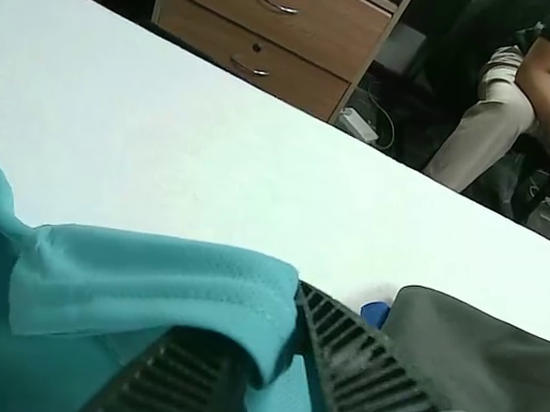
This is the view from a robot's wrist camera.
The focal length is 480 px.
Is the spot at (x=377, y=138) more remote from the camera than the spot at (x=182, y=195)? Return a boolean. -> true
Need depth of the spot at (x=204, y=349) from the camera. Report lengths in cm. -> 10.2 cm
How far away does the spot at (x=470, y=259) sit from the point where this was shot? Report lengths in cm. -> 40.5 cm
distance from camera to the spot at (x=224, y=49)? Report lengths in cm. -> 115.9 cm
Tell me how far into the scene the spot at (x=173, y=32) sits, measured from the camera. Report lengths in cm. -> 116.2 cm
